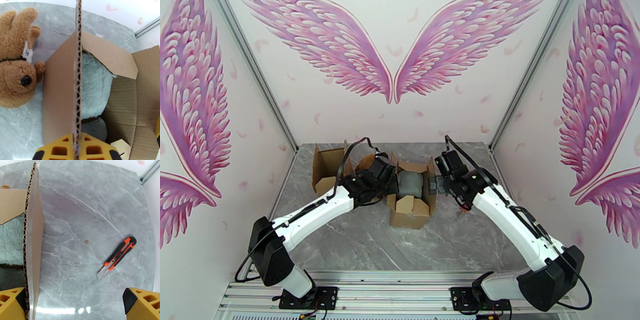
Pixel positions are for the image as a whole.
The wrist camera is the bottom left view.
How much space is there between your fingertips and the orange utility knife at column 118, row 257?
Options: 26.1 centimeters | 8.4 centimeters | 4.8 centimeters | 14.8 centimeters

26.1 centimeters

